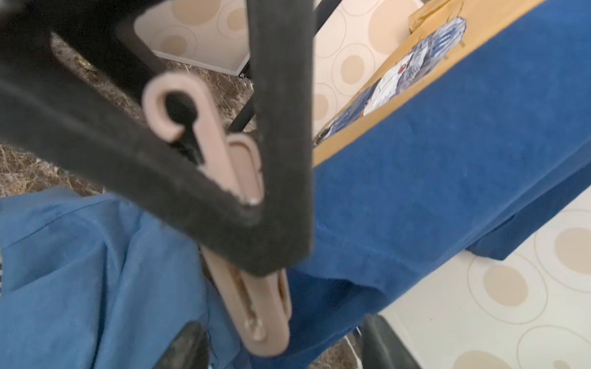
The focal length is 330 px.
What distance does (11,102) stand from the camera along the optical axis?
1.63 inches

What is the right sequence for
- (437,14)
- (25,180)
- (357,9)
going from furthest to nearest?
(357,9)
(437,14)
(25,180)

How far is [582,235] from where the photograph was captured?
18.55 inches

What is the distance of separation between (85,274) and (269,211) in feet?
0.817

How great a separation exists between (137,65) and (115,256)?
0.791 ft

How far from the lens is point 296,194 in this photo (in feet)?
0.222

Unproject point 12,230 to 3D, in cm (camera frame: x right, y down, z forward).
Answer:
(-20.3, 3.0, 23.1)

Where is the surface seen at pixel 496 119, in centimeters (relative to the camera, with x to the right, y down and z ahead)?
(8.0, -2.5, 13.1)

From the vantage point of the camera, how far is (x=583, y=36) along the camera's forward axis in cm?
11.4

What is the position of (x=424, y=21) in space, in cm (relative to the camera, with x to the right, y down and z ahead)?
(20.0, -23.7, 49.2)

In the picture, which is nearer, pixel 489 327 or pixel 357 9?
pixel 489 327

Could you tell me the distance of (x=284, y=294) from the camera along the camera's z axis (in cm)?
9.3

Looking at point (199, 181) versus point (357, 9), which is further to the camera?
point (357, 9)

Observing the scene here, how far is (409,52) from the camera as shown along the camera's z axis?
427 mm

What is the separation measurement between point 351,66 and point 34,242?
0.609m

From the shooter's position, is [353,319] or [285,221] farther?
[353,319]

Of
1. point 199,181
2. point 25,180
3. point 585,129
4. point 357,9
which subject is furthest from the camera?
point 357,9

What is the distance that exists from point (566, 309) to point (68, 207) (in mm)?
622

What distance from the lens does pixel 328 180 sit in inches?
6.12

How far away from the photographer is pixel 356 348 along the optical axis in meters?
0.554

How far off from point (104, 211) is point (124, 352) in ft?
0.342

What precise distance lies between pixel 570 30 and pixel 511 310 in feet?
1.738

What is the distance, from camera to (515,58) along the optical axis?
12.2cm
